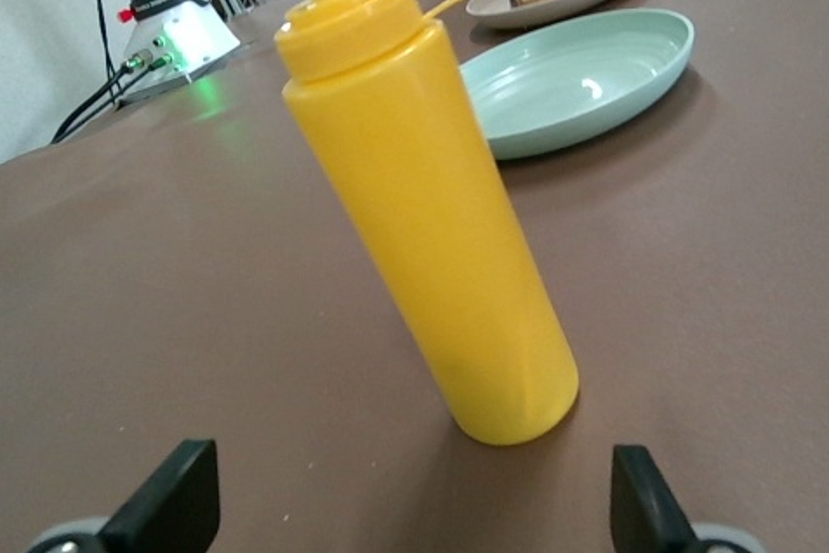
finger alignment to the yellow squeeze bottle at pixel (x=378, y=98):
left: 0.010 m and up: 0.087 m
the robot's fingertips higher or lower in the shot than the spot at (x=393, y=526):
higher
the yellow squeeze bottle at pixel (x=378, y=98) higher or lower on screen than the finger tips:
higher
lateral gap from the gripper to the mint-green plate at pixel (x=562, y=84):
right: 0.084 m
